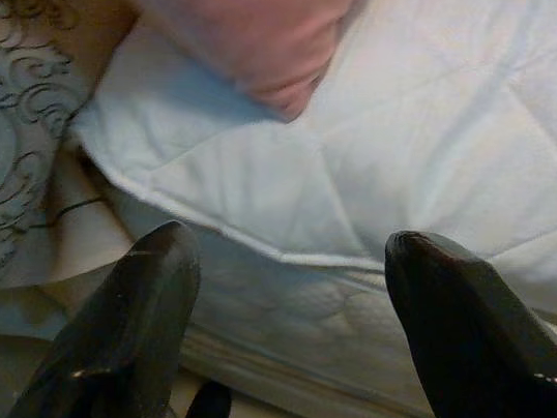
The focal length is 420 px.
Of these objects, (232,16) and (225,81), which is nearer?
(232,16)

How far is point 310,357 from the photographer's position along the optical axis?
435mm

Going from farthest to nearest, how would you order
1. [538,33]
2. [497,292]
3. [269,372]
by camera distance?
[269,372], [538,33], [497,292]

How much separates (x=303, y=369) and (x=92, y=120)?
0.36m

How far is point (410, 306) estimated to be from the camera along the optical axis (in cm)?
9.3

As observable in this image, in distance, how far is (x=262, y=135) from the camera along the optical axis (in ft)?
0.87

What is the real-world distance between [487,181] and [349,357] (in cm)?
22.3

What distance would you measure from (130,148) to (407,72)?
187mm

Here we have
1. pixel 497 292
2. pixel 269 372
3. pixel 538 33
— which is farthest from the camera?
pixel 269 372

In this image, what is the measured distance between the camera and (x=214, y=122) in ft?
0.90

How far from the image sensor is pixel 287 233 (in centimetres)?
27.0

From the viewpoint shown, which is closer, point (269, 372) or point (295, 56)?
point (295, 56)

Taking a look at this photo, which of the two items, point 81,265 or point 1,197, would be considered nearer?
point 1,197

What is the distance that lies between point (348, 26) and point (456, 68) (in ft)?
0.24

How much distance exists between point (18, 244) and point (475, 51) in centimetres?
32.6

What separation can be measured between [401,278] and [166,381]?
0.06 m

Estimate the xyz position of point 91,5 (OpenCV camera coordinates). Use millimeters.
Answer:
(-134, -146, 291)

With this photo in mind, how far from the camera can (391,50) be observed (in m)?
0.27

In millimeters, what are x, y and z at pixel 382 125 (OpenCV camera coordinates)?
(62, -50, 251)

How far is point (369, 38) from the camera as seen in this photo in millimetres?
272

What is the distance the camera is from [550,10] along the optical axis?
0.27m

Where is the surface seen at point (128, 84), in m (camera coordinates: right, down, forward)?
(-0.106, -0.088, 0.288)

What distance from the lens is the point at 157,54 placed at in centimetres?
29.1
